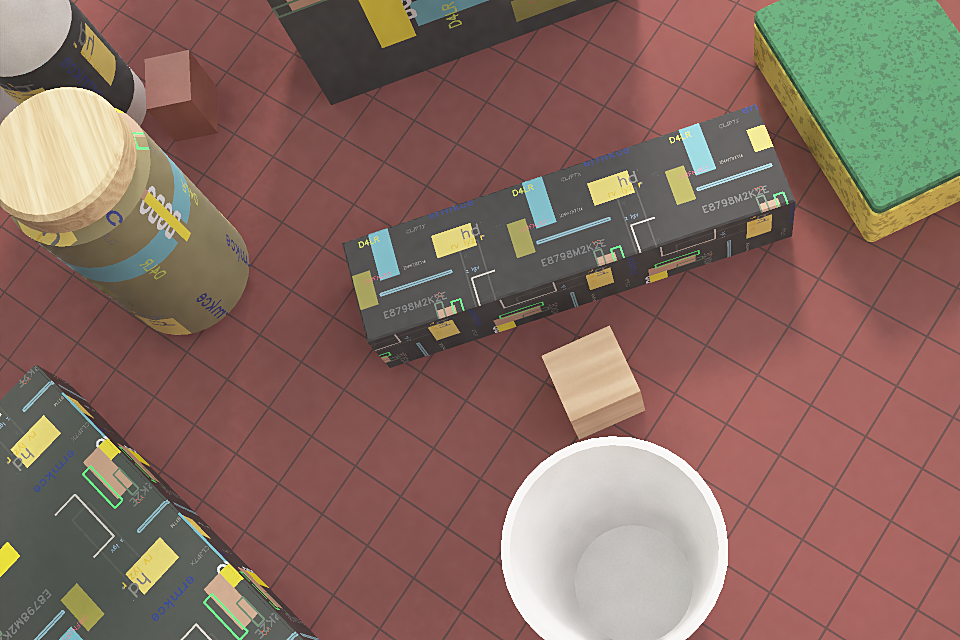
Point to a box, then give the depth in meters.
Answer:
(571, 237), 0.533 meters

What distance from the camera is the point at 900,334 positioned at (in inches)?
21.00

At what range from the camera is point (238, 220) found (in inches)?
23.99

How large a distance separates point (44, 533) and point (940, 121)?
1.338 ft

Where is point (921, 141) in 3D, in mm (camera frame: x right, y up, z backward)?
(178, 72, -519)

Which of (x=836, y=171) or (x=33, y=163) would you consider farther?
(x=836, y=171)

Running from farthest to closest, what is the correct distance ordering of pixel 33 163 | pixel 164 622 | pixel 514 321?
pixel 514 321
pixel 164 622
pixel 33 163

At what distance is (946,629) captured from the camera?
0.49m

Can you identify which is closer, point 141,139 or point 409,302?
point 141,139

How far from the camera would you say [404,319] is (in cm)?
53.5

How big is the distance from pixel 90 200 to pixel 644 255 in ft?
0.72

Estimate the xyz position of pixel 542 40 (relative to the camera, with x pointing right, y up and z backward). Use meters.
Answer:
(0.030, 0.133, -0.610)

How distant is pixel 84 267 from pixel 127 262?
0.02m

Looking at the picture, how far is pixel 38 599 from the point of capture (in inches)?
20.96

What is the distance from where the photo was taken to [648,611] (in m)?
0.51

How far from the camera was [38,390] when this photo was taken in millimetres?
564

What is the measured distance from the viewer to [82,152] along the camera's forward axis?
47.6 cm

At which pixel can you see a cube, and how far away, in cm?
(594, 382), 51.9 cm

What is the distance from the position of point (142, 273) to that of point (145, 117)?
145 millimetres
